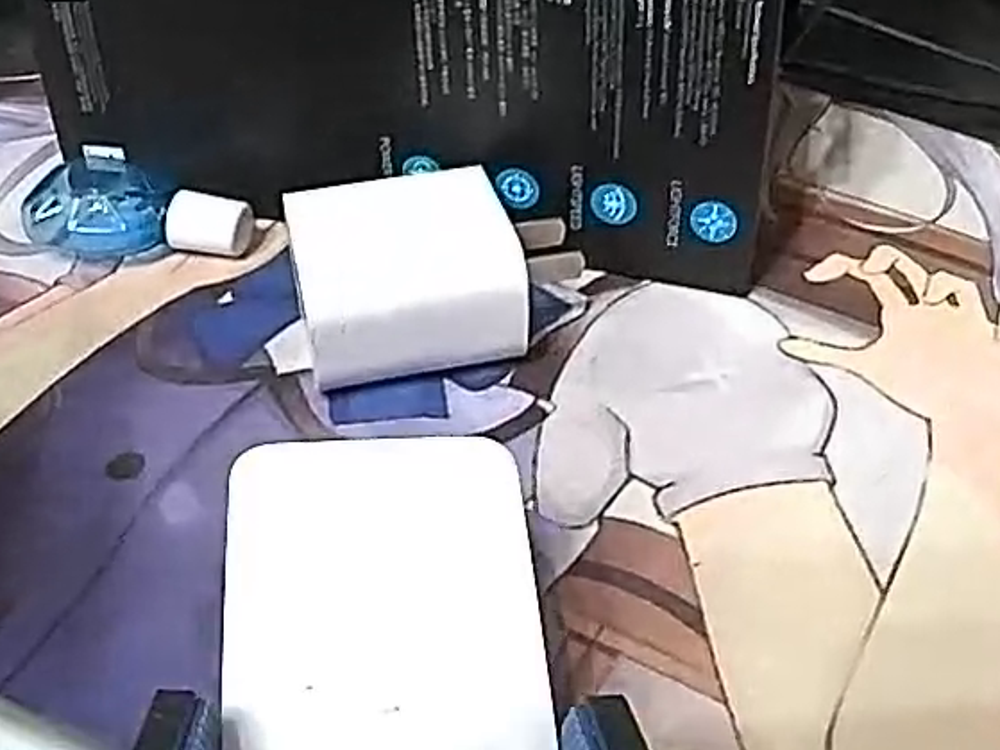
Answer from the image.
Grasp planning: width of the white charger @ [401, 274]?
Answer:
4.2 centimeters
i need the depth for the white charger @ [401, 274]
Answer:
19.9 centimeters
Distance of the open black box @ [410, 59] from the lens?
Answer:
21.7 centimeters
